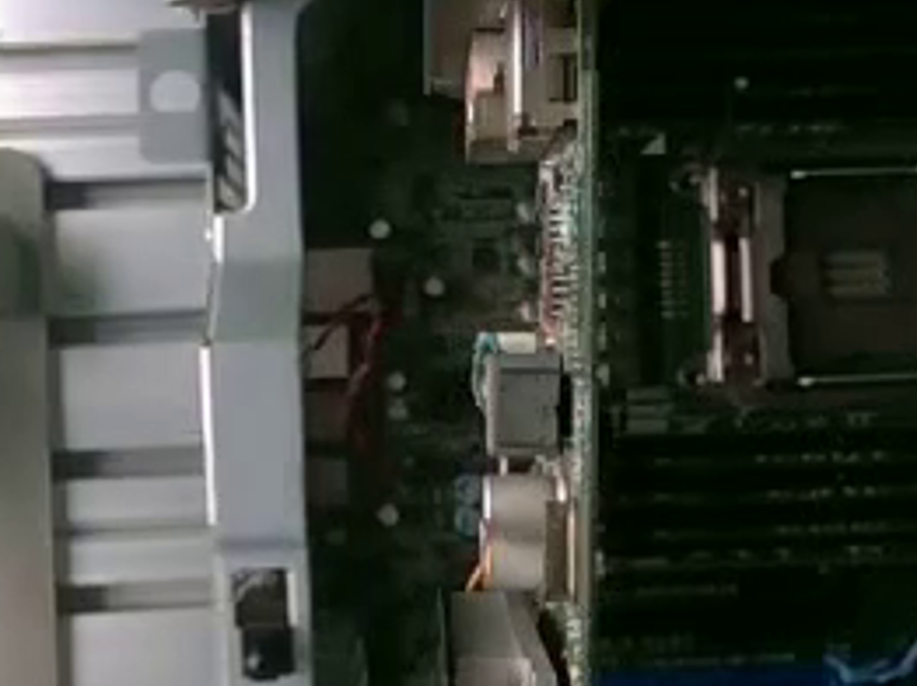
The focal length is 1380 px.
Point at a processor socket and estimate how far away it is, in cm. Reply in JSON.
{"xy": [852, 267], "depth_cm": 39.2}
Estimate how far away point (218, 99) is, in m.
0.255
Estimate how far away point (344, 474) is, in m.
0.380
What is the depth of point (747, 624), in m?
0.395
